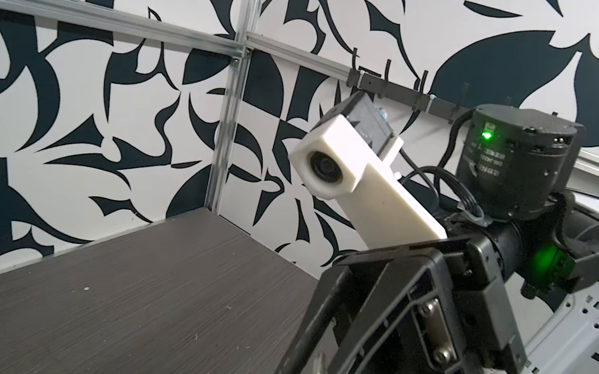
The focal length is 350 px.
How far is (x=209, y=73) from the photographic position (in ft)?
2.874

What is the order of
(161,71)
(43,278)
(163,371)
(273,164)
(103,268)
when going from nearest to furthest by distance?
(163,371) → (43,278) → (103,268) → (161,71) → (273,164)

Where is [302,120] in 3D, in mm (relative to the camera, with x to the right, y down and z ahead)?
(9, -154, 871)

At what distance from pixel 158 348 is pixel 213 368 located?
0.304ft

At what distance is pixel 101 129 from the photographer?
0.694m

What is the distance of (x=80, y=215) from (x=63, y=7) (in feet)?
1.184

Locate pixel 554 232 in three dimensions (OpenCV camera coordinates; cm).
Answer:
(17.7, 3.0, 23.1)

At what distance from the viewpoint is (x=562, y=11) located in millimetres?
585

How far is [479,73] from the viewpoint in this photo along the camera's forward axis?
66.1cm

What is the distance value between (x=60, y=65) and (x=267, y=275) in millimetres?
535

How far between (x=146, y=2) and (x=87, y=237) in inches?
18.05

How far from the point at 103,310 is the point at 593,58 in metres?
0.912

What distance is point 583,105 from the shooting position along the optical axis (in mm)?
586

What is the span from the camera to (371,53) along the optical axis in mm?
760

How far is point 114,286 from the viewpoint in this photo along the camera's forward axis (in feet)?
2.087

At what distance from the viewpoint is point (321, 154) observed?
178mm

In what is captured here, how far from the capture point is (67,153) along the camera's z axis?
0.655 metres

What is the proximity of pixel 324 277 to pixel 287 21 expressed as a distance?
2.558ft

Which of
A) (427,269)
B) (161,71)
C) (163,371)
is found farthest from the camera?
(161,71)

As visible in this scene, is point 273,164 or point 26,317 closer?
point 26,317

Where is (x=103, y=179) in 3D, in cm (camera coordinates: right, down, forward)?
(-40.4, -1.3, 73.5)

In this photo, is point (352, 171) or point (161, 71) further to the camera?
point (161, 71)

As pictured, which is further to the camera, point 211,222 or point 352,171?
point 211,222
